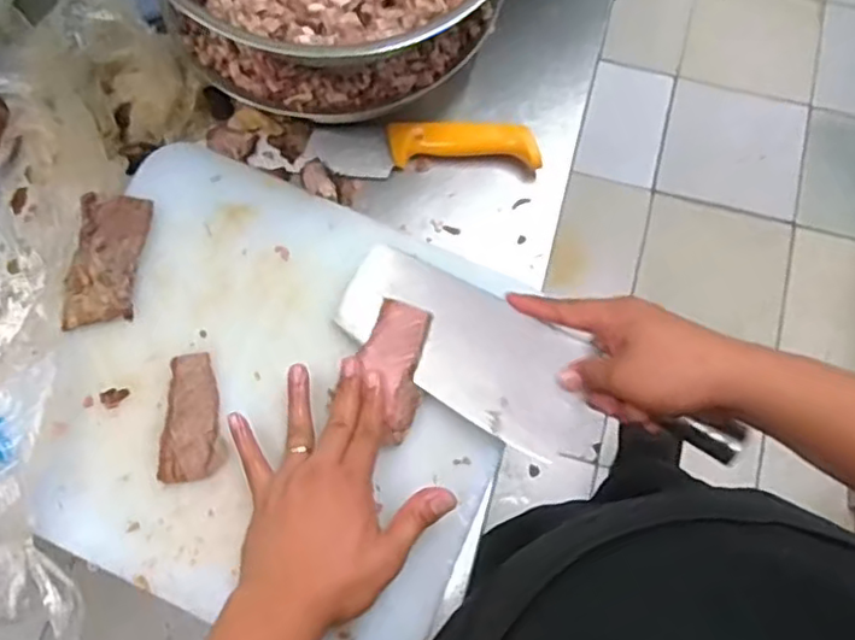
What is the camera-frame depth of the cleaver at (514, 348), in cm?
58.8
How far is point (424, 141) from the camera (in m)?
0.676
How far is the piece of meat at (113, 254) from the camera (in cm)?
63.4
